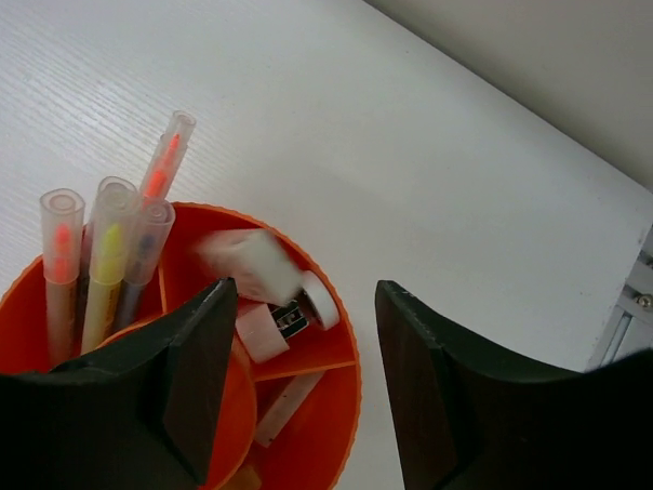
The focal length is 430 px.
Does the end effector have to travel left to line up with the small white box seen at (250, 256)? Yes
Tell me the gap between the fingertips and the orange round container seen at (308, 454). I need it in cm. Round it. approx 9 cm
In this picture, how far from the camera is the small white box seen at (250, 256)? I need it in cm. Round it. Approximately 17 cm.
